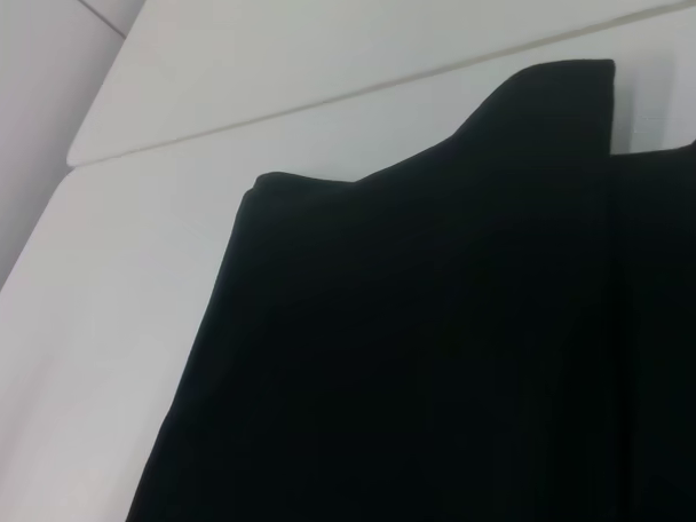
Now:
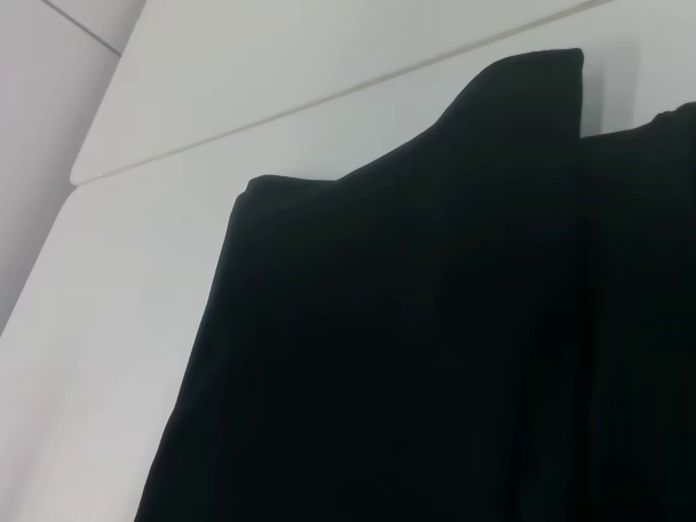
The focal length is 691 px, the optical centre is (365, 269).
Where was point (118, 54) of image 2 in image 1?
[123, 36]
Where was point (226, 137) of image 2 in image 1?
[233, 128]
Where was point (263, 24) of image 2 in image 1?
[277, 15]
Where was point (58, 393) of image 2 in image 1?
[47, 381]
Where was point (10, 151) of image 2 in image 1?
[7, 129]
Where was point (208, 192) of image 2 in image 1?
[213, 184]
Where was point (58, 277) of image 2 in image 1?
[51, 261]
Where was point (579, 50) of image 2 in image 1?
[612, 62]
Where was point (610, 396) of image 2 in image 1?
[636, 423]
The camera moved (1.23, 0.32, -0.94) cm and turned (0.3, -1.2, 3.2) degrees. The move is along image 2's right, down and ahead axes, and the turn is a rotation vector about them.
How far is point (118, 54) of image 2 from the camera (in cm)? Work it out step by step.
Same point in image 1: (123, 36)
Lens distortion: small
Without the rotation = (123, 36) rotated by (-0.3, 1.2, -3.2) degrees = (127, 55)
Parallax in x = 127 - 118 = 9 px, too small to triangulate
Depth by eye ≈ 77.2 cm
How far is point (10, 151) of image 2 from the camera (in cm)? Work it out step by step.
Same point in image 1: (7, 129)
Lens distortion: small
Without the rotation = (7, 129) rotated by (-0.3, 1.2, -3.2) degrees = (18, 154)
Parallax in x = 18 - 10 = 8 px, too small to triangulate
Depth by eye ≈ 68.6 cm
